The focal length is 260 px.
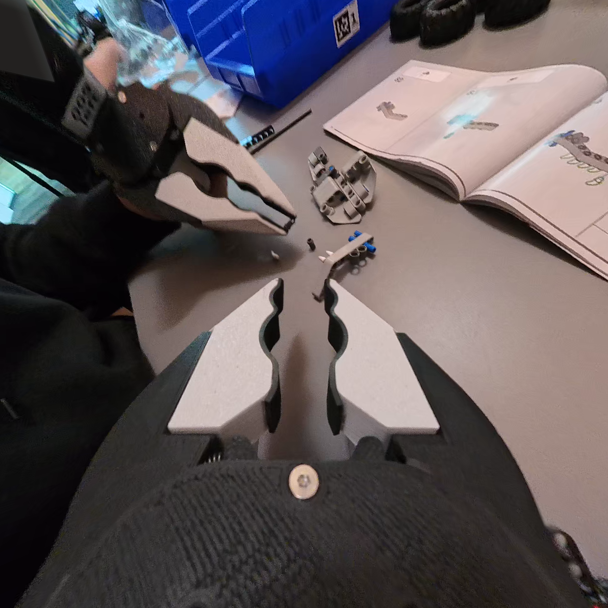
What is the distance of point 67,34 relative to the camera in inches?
117.02

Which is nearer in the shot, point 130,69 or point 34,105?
point 34,105

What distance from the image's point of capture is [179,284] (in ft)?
0.88

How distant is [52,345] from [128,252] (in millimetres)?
141

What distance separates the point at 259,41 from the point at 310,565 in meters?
0.43

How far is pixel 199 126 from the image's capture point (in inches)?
7.43

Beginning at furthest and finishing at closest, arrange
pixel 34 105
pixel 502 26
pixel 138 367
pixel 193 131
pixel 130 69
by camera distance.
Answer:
pixel 130 69
pixel 502 26
pixel 138 367
pixel 193 131
pixel 34 105

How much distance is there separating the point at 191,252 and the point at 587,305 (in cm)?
32.1

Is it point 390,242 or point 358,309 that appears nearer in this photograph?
point 358,309

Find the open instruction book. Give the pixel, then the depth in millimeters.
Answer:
(493, 131), 186 millimeters

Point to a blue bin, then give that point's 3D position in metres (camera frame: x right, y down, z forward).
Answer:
(279,49), at (-0.030, -0.311, 0.312)

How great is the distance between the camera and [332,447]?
0.482 feet

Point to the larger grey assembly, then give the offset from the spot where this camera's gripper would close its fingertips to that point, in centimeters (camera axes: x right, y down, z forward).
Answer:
[342,191], offset (3.4, -8.5, 7.2)

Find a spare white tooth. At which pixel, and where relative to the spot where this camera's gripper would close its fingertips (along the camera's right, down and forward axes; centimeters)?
[273,255], offset (-2.7, -3.0, 7.9)

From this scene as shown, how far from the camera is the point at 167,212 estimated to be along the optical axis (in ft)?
0.64

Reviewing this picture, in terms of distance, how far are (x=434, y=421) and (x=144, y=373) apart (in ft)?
0.78

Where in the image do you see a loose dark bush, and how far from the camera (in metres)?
(311,244), 0.216 metres

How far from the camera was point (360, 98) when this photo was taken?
296mm

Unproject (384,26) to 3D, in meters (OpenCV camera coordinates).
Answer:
(0.114, -0.392, 0.360)

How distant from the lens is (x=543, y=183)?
0.507ft

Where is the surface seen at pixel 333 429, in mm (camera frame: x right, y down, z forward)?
(10, 42, 86)

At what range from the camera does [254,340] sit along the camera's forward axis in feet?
0.29
